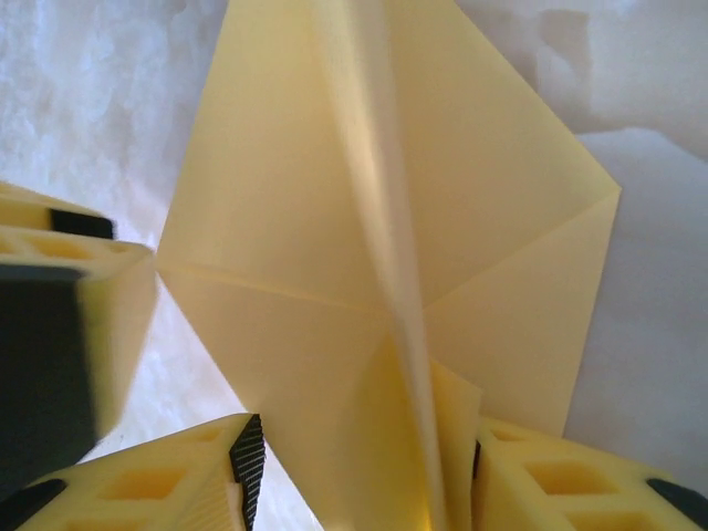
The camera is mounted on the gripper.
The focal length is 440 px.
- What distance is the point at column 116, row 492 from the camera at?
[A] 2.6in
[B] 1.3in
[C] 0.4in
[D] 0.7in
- A
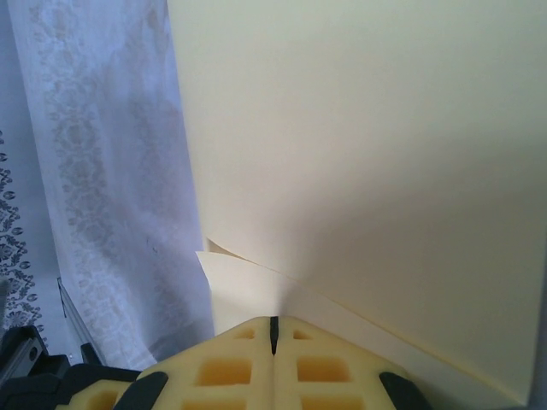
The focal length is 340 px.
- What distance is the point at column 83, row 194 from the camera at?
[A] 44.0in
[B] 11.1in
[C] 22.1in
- B
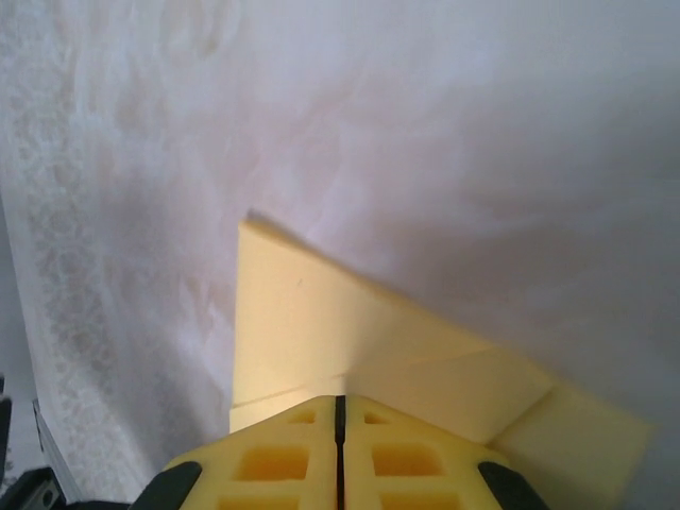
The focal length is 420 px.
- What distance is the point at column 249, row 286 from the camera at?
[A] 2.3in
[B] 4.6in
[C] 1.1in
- B
